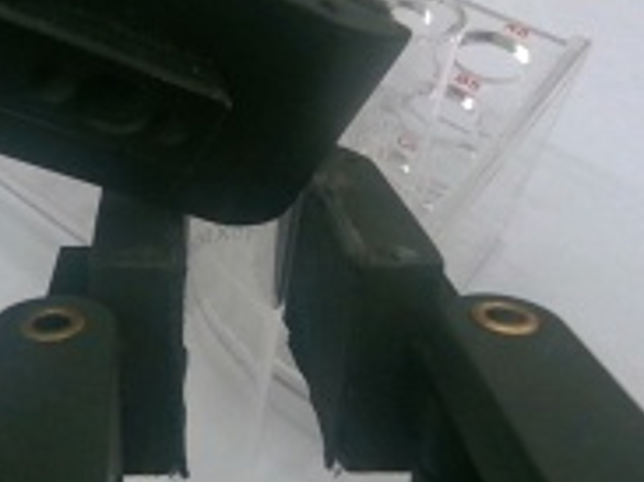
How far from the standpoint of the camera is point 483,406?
0.07m

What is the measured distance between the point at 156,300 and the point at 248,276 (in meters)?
0.02

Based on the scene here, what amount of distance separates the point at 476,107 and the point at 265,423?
9.2 cm

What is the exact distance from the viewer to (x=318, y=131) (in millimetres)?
95

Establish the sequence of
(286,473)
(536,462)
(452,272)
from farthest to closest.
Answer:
(452,272)
(286,473)
(536,462)

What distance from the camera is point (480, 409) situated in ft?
0.22

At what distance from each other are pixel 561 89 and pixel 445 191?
4.9 cm

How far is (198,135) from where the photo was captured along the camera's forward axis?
0.299 feet

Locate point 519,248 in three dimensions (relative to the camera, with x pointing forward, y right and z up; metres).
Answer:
(0.242, 0.057, -0.002)

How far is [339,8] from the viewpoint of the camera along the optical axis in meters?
0.09

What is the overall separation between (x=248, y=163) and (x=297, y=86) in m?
0.01

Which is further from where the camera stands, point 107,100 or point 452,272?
point 452,272

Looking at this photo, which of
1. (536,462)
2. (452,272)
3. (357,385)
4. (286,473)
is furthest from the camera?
(452,272)

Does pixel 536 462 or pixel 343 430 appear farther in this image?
pixel 343 430

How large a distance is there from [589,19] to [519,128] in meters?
0.17

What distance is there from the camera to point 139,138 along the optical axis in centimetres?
9.0

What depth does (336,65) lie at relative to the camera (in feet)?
0.30

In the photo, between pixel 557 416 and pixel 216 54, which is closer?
pixel 557 416

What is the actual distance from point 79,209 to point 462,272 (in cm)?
11.5

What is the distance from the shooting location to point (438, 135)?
0.16 metres

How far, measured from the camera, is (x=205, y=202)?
0.315ft

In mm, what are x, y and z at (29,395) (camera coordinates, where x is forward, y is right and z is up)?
(59, -24, -13)

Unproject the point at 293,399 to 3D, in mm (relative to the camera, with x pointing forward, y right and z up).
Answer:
(201, -8, -41)
